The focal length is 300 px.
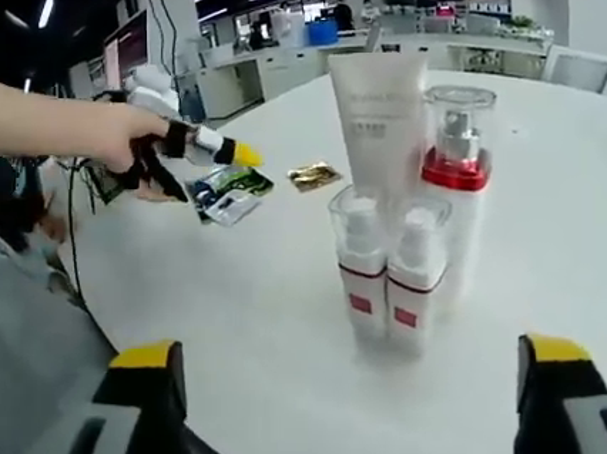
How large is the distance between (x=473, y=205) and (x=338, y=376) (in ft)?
0.490

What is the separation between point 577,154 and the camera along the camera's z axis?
334 millimetres

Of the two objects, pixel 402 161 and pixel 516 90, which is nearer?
pixel 402 161

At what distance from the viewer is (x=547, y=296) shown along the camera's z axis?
0.618 feet

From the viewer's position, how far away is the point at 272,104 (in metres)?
0.852

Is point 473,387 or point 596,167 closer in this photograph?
point 473,387

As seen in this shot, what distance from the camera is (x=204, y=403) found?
0.198 meters

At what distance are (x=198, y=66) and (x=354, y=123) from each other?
4.077 meters

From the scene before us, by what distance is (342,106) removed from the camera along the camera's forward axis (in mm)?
173

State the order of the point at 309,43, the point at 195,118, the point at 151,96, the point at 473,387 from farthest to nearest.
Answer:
the point at 195,118
the point at 309,43
the point at 151,96
the point at 473,387

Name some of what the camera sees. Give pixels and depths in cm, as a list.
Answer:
- red-collared pump bottle (456,191): 14.2 cm
- pale tube (379,113): 16.1 cm

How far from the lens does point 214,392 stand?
0.205m

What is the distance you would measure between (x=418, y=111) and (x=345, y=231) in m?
0.079

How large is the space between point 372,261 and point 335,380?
0.338 ft

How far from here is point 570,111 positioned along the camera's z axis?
0.476 m

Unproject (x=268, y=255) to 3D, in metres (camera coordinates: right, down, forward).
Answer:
(-0.038, 0.031, 0.321)

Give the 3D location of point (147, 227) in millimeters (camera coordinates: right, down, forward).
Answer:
(-251, 3, 433)

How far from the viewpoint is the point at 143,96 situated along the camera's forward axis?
0.274 metres
